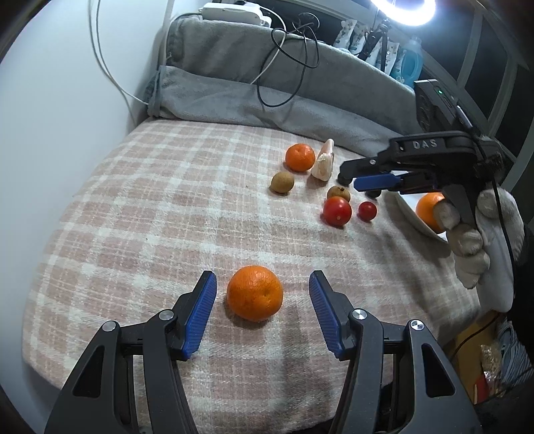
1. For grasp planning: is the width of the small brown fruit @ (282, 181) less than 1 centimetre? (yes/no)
no
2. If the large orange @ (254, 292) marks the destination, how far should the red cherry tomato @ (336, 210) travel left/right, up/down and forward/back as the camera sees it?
left by 8.0 centimetres, down by 5.3 centimetres and back by 8.5 centimetres
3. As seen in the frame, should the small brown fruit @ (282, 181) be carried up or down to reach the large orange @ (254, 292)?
down
